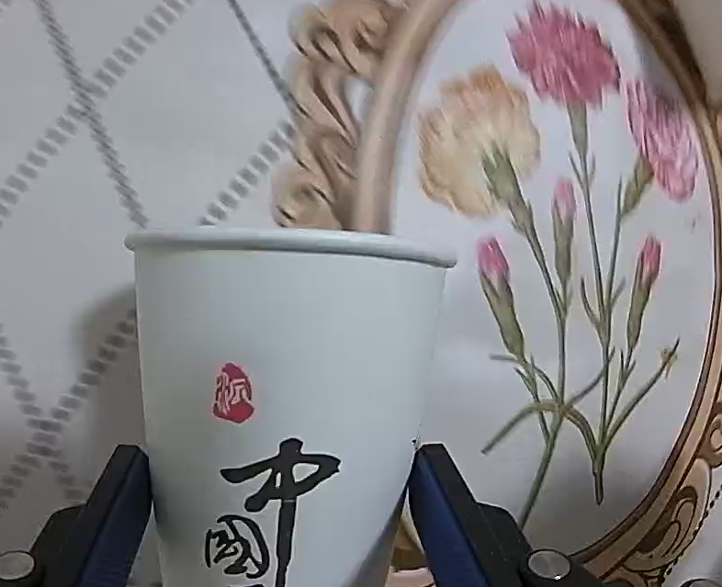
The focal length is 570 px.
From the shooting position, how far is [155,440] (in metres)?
0.096

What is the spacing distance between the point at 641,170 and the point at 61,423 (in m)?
0.222

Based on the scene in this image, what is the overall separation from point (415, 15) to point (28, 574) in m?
0.192

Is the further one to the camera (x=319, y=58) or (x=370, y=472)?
(x=319, y=58)

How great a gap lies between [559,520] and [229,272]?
15.9 cm

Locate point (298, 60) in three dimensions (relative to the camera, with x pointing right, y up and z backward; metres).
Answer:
(-0.018, 0.075, -0.170)

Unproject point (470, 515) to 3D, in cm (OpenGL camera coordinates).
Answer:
(2.0, -3.7, -9.0)

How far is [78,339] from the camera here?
0.498 feet

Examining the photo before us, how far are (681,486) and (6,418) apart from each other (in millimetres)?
251

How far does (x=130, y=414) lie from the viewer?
6.08 inches

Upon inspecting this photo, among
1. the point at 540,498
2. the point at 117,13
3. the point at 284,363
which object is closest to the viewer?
the point at 284,363

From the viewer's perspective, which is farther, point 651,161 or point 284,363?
point 651,161

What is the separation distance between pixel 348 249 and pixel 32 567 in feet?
0.223

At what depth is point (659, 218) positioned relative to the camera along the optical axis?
7.78 inches

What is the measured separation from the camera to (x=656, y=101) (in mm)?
201

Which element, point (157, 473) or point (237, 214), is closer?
point (157, 473)

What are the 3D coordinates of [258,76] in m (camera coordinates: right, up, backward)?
(-0.031, 0.069, -0.167)

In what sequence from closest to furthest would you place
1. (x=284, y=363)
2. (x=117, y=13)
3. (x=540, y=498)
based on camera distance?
1. (x=284, y=363)
2. (x=117, y=13)
3. (x=540, y=498)

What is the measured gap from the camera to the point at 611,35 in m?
0.198

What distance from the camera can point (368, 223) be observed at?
0.172 metres

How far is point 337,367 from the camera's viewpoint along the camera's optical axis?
0.291 feet

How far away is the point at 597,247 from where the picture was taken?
18.9cm

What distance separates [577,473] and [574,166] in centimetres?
10.8
